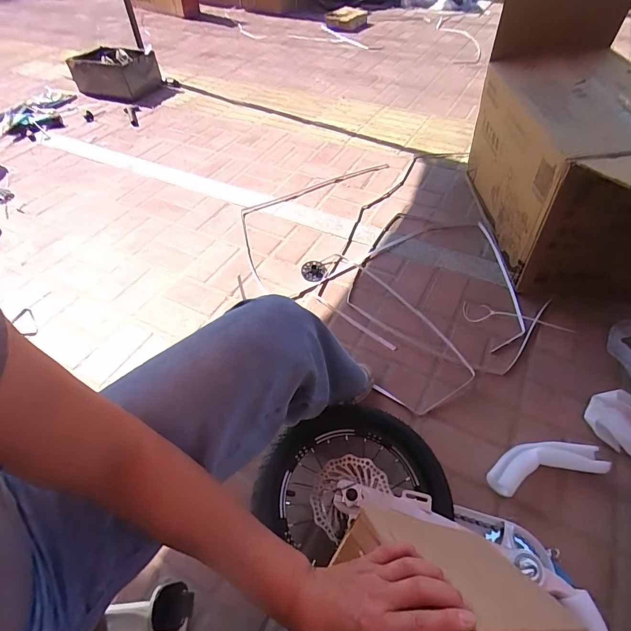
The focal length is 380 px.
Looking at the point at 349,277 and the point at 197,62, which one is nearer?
the point at 349,277

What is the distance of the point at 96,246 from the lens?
122.0 centimetres

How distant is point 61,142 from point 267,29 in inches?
42.11

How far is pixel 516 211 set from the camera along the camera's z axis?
99.6cm

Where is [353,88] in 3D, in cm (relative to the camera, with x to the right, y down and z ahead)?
(23.2, -140.2, 234.9)

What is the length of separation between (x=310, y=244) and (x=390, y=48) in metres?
1.404

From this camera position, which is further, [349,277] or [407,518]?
[349,277]

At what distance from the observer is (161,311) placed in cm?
104.4

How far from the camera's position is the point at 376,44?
1997 millimetres

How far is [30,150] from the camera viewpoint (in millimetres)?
1684

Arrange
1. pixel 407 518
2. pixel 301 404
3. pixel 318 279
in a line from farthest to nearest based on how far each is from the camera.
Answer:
1. pixel 318 279
2. pixel 407 518
3. pixel 301 404

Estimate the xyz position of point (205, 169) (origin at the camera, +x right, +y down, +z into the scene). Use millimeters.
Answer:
(-450, -597, 1559)

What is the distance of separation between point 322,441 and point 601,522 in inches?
21.10

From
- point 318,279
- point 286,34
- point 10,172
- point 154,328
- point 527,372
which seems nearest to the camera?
point 527,372

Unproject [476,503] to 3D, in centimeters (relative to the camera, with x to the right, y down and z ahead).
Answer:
(30.8, 36.0, 72.7)

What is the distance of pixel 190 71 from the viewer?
2.179 metres

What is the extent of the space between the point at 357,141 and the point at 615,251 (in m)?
1.059

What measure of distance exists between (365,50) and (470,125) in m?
1.012

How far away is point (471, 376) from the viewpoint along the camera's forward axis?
905 millimetres

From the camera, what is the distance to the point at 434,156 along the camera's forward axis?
4.925 feet

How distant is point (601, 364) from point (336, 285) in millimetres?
691

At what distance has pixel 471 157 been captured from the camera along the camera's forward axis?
1.401m

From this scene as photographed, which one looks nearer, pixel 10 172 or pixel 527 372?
pixel 527 372
